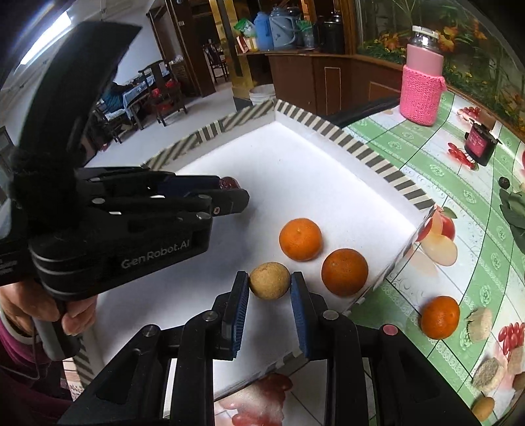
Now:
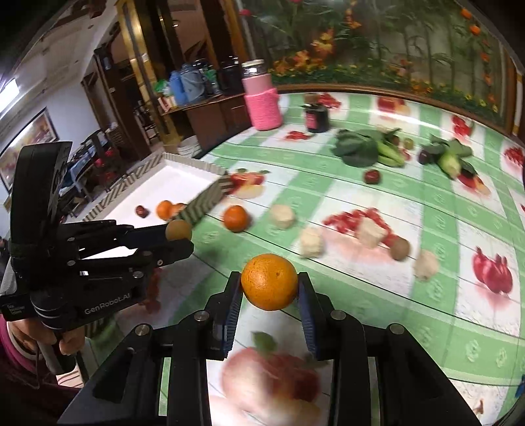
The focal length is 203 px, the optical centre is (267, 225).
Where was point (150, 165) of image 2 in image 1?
[248, 115]
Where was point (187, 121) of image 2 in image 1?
[266, 67]
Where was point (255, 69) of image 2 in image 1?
[427, 41]
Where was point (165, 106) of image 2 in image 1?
[243, 47]
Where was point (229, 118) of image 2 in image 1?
[318, 77]
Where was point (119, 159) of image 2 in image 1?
[179, 92]
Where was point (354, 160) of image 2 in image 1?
[520, 239]
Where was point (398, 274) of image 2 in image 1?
out of view
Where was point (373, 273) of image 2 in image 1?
out of view
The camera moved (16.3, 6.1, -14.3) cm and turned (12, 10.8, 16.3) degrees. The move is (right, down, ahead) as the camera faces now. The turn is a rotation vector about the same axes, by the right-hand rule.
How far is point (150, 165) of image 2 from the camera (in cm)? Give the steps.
In image 1: (248, 115)
Lens distortion: too large to triangulate
Estimated depth ≈ 37.5 cm
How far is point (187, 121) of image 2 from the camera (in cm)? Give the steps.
In image 1: (266, 67)
Lens distortion: too large to triangulate
Estimated depth ≈ 183.4 cm
